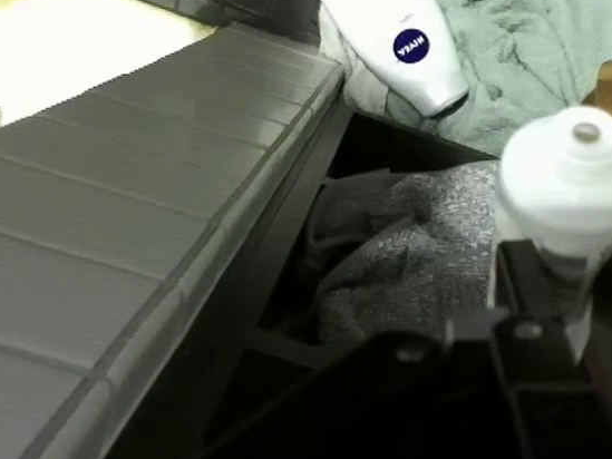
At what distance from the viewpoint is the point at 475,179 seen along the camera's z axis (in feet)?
1.967

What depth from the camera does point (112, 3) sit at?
3.246ft

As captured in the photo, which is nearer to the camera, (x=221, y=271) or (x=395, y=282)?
(x=221, y=271)

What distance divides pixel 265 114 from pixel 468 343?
0.555m

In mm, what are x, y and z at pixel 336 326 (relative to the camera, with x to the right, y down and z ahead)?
(21, 67, 566)

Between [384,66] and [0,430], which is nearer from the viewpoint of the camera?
[0,430]

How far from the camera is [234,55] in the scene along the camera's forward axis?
0.828m

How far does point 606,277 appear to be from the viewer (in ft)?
0.507

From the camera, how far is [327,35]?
962 mm

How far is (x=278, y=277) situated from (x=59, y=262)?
14.3 centimetres

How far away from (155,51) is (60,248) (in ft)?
1.810

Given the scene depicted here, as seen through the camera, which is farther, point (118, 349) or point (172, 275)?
point (172, 275)

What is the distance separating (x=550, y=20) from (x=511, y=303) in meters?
0.829

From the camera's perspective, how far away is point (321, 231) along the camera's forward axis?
64.8 centimetres

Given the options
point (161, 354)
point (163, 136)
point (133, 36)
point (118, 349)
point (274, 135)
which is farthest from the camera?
point (133, 36)

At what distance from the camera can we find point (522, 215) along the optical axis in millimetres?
148

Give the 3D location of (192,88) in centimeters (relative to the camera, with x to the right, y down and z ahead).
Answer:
(-8.9, -11.4, 67.5)

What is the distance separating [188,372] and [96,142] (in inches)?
7.50

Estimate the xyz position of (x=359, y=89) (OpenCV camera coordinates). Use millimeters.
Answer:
(65, -167, 975)

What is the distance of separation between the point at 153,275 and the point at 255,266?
0.113 meters

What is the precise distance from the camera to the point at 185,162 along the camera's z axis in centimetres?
51.9

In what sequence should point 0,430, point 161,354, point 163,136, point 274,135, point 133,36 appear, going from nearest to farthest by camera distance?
point 0,430 < point 161,354 < point 163,136 < point 274,135 < point 133,36

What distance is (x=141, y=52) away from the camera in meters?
0.864
